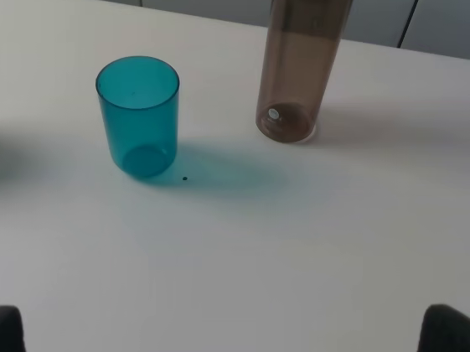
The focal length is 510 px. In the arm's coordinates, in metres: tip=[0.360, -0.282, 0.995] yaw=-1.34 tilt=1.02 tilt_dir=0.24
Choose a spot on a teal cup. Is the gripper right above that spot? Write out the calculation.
Teal cup: at (137, 114)
Where the gripper would land: below the picture
Offset right in the picture: about -0.047 m
Offset up in the picture: about 0.244 m
Picture right, in the arm's axes = (cos(yaw), sin(yaw)) = (cos(-1.34), sin(-1.34)) = (0.229, -0.973)
Picture up, in the arm's axes = (-sin(yaw), cos(yaw)) = (0.973, 0.229)
Move = offset right * picture right + offset up * picture up = -0.047 * (0.229, -0.973) + 0.244 * (0.973, 0.229) = (0.227, 0.102) m
Goal = tip + move = (0.360, -0.282) + (0.227, 0.102) = (0.587, -0.180) m
Distance to move = sqrt(0.227^2 + 0.102^2) = 0.249 m
Lined up (within 0.02 m)? 0.249 >= 0.02, so no
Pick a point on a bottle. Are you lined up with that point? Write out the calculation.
Bottle: at (302, 60)
Where the gripper would land: below the picture
Offset right in the picture: about 0.092 m
Offset up in the picture: about 0.305 m
Picture right, in the arm's axes = (cos(yaw), sin(yaw)) = (cos(-1.34), sin(-1.34)) = (0.229, -0.973)
Picture up, in the arm's axes = (-sin(yaw), cos(yaw)) = (0.973, 0.229)
Move = offset right * picture right + offset up * picture up = 0.092 * (0.229, -0.973) + 0.305 * (0.973, 0.229) = (0.318, -0.020) m
Goal = tip + move = (0.360, -0.282) + (0.318, -0.020) = (0.678, -0.302) m
Distance to move = sqrt(0.318^2 + (-0.020)^2) = 0.319 m
Lined up (within 0.02 m)? 0.319 >= 0.02, so no
